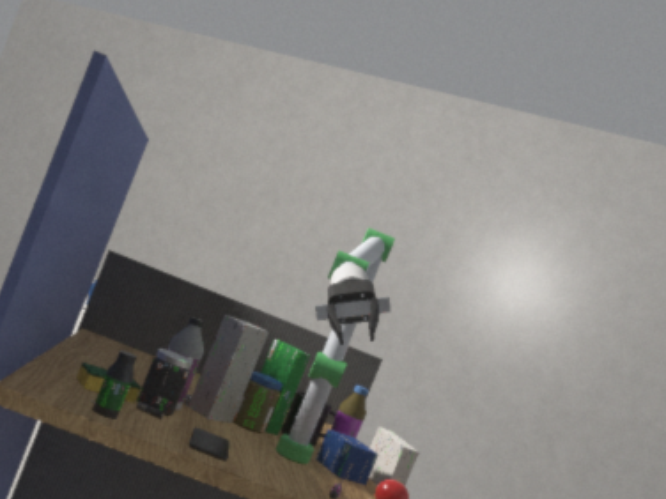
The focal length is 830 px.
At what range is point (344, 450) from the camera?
160.5 cm

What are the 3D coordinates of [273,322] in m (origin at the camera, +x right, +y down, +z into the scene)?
(-0.159, 0.197, 2.214)

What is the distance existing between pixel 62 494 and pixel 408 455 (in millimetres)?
1033

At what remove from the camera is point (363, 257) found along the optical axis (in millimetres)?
1522

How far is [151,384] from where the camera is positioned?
1.48 meters

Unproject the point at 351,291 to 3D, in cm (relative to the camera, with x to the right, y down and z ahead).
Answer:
(2.9, 6.4, 127.6)

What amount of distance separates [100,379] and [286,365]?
0.45 meters

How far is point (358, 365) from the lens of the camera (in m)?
2.25

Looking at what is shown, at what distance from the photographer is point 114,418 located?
1316 mm

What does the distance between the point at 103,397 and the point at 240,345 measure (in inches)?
15.31

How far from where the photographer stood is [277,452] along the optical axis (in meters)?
1.58

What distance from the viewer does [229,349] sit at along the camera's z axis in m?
1.65

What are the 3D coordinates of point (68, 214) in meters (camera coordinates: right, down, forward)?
(-0.464, -0.062, 1.430)

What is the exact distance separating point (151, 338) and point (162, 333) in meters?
0.03

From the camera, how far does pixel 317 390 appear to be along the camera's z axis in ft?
5.20

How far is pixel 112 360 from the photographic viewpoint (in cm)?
185.1
